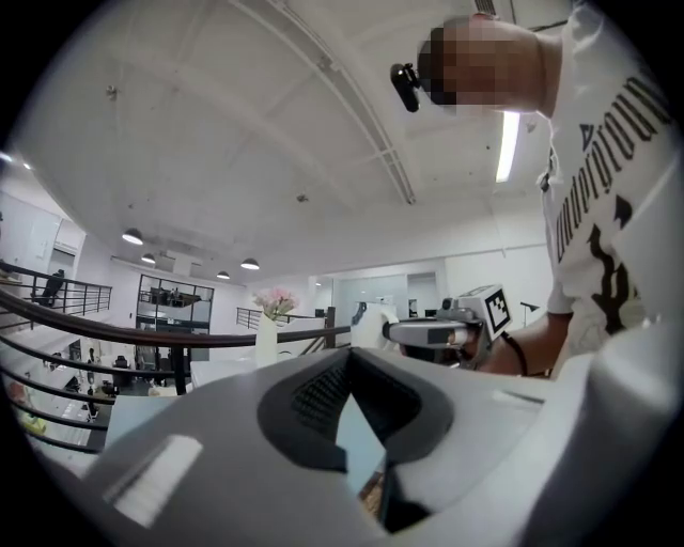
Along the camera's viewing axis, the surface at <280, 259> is 5.0 metres out.
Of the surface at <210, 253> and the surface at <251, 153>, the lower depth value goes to the surface at <251, 153>.
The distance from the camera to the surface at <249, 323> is 6.0 metres.
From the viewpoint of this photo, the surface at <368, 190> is 3.1 metres away.
